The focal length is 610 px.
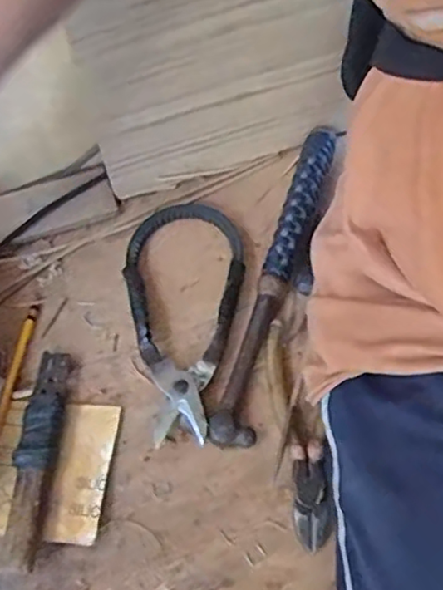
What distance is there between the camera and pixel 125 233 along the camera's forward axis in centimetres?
54.4

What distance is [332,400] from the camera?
1.216 feet

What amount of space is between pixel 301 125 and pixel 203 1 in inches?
5.65

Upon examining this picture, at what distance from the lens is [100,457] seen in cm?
42.9

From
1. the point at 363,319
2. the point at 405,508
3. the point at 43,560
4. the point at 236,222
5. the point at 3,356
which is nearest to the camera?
the point at 405,508

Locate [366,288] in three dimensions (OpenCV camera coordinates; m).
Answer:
(0.086, -0.004, 0.371)

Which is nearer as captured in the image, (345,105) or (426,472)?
(426,472)

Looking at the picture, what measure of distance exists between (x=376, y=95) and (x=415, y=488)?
0.210 metres

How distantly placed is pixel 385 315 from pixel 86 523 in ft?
0.776

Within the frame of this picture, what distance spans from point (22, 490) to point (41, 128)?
0.306 m

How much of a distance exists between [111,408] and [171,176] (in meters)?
0.226

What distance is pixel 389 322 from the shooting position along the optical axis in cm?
34.9

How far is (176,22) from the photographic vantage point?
1.599 feet

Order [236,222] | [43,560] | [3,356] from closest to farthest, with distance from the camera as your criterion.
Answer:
[43,560]
[3,356]
[236,222]

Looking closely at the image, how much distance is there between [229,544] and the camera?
401 mm

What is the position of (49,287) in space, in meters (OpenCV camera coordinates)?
(-0.145, -0.007, 0.516)

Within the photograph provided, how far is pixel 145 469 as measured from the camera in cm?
43.1

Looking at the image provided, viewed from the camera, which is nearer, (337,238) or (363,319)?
(363,319)

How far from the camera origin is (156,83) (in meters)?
0.514

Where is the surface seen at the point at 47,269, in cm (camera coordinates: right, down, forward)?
(-14.9, -2.2, 52.4)

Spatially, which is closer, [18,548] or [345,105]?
[18,548]

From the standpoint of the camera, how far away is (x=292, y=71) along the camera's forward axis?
0.543 meters

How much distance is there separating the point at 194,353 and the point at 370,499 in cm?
19.7
